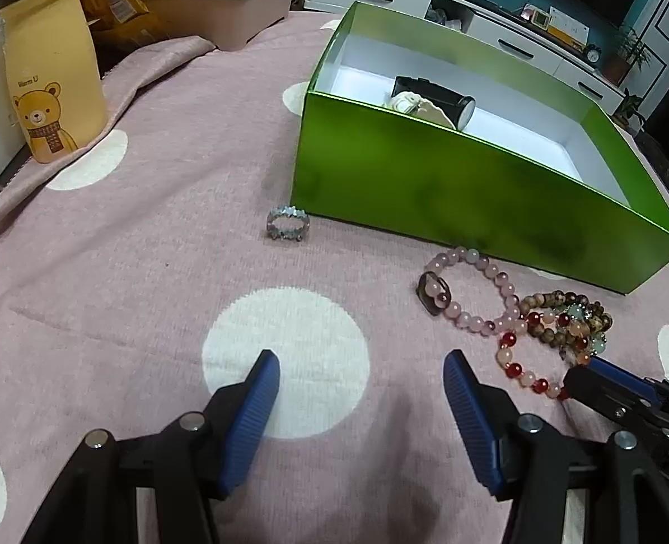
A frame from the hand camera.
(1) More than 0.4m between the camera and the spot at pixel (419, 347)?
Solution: no
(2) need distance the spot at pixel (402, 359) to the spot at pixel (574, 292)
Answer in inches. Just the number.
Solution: 5.7
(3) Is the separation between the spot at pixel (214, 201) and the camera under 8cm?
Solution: no
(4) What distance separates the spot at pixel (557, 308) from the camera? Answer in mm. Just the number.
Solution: 183
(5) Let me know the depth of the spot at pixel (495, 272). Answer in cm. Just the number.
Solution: 18.5
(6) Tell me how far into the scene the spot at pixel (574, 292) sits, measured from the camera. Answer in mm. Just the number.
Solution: 197
